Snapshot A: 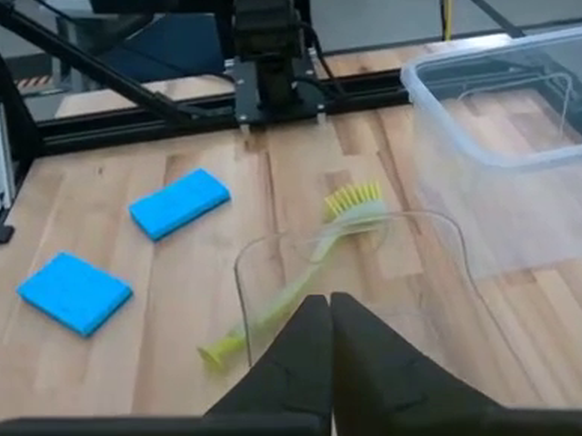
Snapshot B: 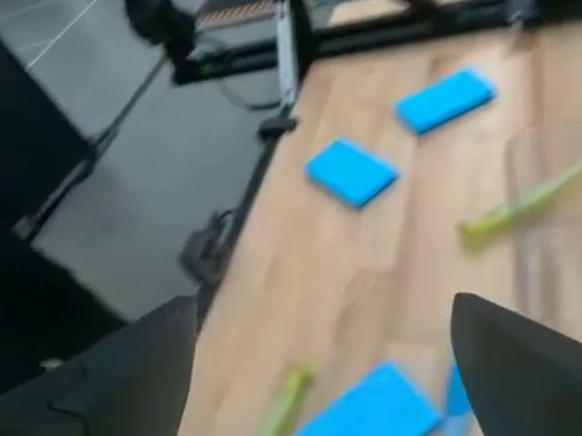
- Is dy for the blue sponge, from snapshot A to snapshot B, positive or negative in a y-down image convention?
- Negative.
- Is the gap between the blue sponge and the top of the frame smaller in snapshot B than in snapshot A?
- Yes.
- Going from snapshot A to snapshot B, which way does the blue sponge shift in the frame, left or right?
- Right.
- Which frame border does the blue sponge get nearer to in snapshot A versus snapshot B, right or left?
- Left.
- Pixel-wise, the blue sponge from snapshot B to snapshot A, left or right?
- Left.
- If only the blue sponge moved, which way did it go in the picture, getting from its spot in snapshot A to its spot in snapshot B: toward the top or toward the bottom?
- Toward the top.
